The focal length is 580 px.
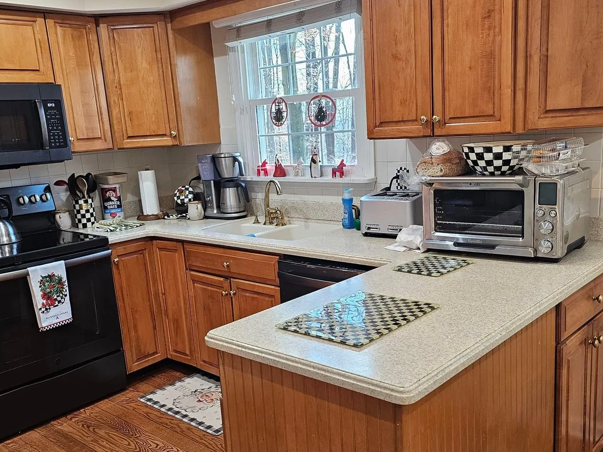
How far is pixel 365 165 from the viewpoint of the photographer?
320 centimetres

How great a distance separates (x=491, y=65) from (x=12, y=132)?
7.95 ft

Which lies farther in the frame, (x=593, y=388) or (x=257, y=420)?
(x=593, y=388)

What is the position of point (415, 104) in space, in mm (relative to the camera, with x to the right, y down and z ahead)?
(488, -518, 2505)

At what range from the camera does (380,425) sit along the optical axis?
1.27 metres

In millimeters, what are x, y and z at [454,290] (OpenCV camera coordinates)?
(499, 209, 1857)

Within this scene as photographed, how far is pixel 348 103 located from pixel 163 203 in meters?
1.64

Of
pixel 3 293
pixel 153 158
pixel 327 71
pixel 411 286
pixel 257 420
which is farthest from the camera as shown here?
pixel 153 158

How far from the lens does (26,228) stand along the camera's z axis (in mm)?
3474

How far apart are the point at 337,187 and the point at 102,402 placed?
5.92ft

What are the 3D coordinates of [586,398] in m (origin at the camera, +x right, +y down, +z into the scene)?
(1.06, 0.65, 2.10)

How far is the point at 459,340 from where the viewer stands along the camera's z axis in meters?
1.43

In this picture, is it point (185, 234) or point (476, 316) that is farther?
point (185, 234)

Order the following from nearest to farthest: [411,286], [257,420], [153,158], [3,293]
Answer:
[257,420], [411,286], [3,293], [153,158]

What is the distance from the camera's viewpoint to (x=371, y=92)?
264 cm

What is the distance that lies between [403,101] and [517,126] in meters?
0.52

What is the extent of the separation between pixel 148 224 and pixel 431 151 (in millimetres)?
1989

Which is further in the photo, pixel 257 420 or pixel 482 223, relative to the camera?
pixel 482 223

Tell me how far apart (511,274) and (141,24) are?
265cm

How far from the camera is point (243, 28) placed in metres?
3.58

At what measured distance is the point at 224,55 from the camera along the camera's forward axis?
3769 millimetres

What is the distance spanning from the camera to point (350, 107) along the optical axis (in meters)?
3.26

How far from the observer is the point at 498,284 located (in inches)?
74.3
